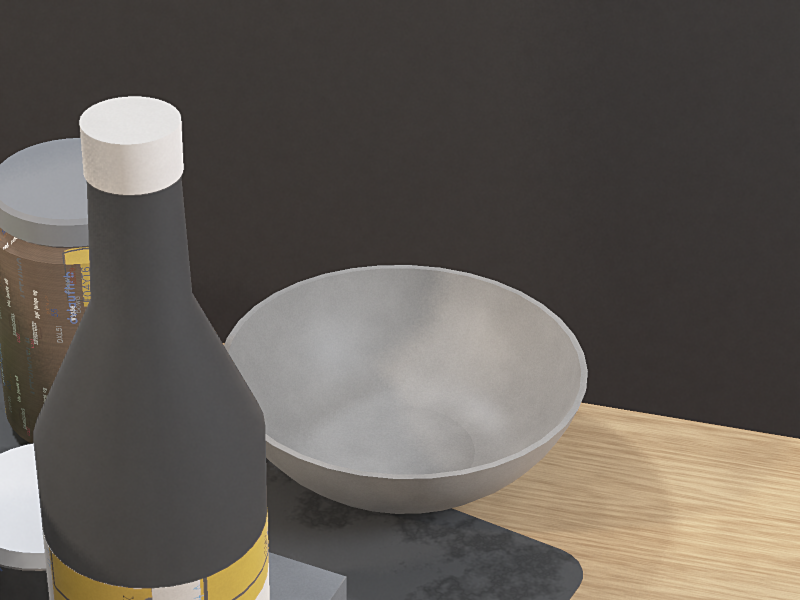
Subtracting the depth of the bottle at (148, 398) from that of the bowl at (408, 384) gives 365 millimeters.
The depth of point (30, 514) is 722 millimeters.
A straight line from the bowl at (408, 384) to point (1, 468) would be 275 millimeters long.
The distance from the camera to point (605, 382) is 1377 millimeters.
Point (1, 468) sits 744 millimeters from the camera.
